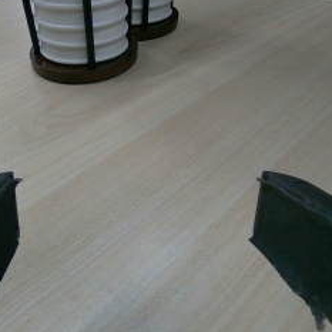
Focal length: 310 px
The surface at 161,321 lies at roughly 0.137 m from the camera.
The real-world distance between the surface at 30,111 and the surface at 127,24 is approximately 0.122 m.
The distance of the surface at 161,321 from the surface at 175,294 is about 0.014 m.
The picture puts the surface at 175,294 at a depth of 0.146 m.
The distance from the camera to the surface at 295,318 is 0.145 m.
The distance from the camera to the surface at 81,295 is 0.140 m.
